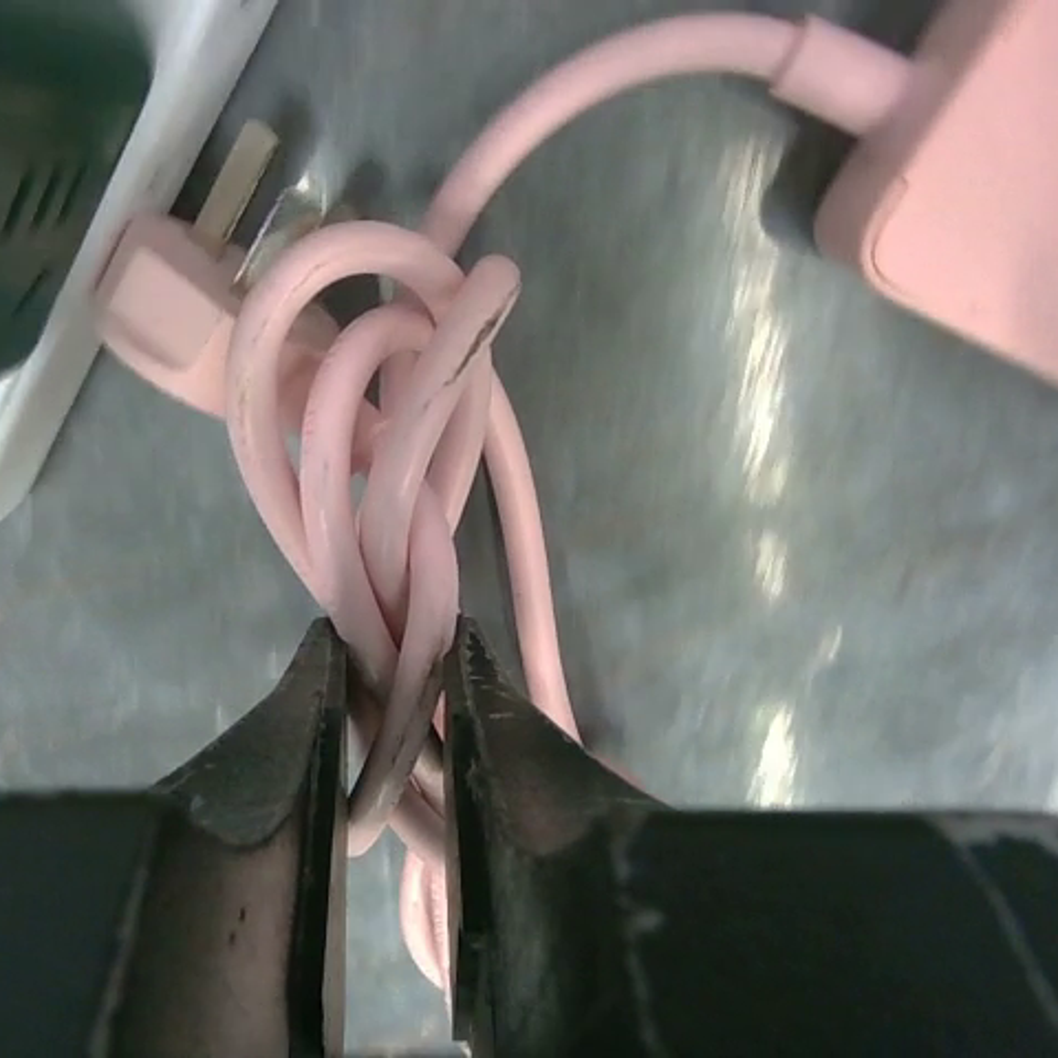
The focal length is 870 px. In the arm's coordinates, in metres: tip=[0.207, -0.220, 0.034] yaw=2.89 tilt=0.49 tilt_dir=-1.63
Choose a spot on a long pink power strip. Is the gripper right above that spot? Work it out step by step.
Long pink power strip: at (959, 208)
Where the gripper would land: (401, 639)
Offset right in the picture ~ 0.074 m
Offset up in the picture ~ 0.071 m
Picture right, in the arm's axes = (cos(yaw), sin(yaw)) = (cos(2.89), sin(2.89)) = (-0.969, 0.249)
Picture up, in the arm's axes = (-sin(yaw), cos(yaw)) = (-0.249, -0.969)
Move = offset right * picture right + offset up * picture up = 0.074 * (-0.969, 0.249) + 0.071 * (-0.249, -0.969) = (-0.089, -0.050) m
Target = tip + move = (0.207, -0.220) + (-0.089, -0.050) = (0.118, -0.270) m
Length of the move = sqrt((-0.089)**2 + (-0.050)**2) = 0.102 m
Lined up (within 0.02 m)? 0.102 >= 0.02, so no
